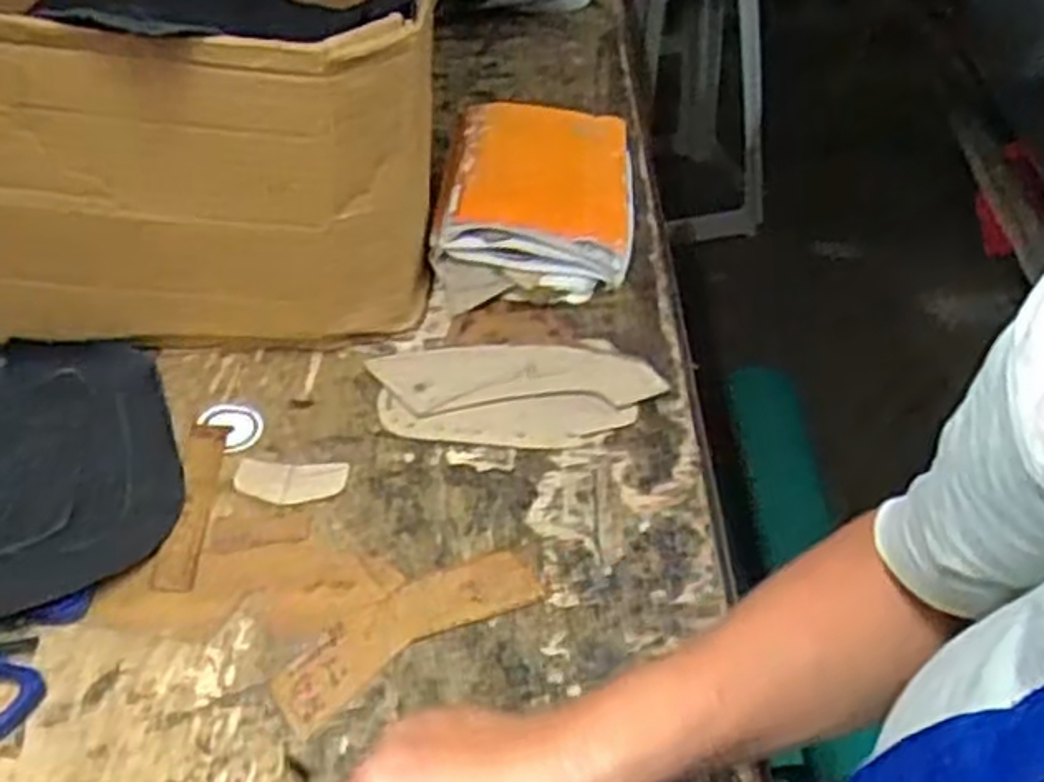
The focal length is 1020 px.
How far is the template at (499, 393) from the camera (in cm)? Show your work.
Endpoints: (377, 404), (668, 389)
True size ≈ 18.4 cm
Apparent size = √((668 - 377)² + (404 - 389)²) = 291 px
Distance from the camera = focal length × true size / apparent size = 1020 × 18.4 / 291 = 64.5 cm
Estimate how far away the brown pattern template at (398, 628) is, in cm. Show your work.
Endpoints: (278, 706), (532, 555)
True size ≈ 14.9 cm
Apparent size = √((532 - 278)² + (706 - 555)²) = 295 px
Distance from the camera = focal length × true size / apparent size = 1020 × 14.9 / 295 = 51.5 cm
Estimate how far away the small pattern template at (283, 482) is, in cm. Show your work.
Endpoints: (232, 480), (346, 485)
True size ≈ 6.5 cm
Apparent size = √((346 - 232)² + (485 - 480)²) = 114 px
Distance from the camera = focal length × true size / apparent size = 1020 × 6.5 / 114 = 58.2 cm
